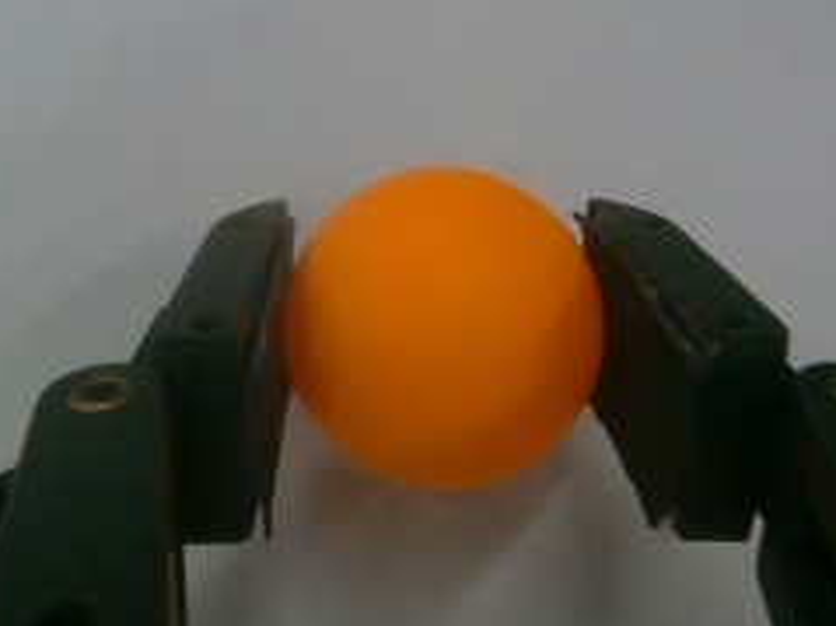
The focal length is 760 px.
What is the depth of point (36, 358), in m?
0.12
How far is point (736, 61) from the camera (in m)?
0.17
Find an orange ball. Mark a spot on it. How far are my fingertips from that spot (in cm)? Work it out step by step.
Where the fingertips would meet: at (428, 267), depth ≈ 11.4 cm
Orange ball: at (442, 337), depth ≈ 7.2 cm
Ahead = object depth - fingertip depth = 7.2 - 11.4 = -4.2 cm
Right of the fingertips ≈ -0.2 cm
Down from the fingertips ≈ 0.4 cm
Straight-line distance = √(ahead² + right² + down²) = √((-4.2)² + (-0.2)² + 0.4²) = 4.2 cm
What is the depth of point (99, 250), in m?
0.13
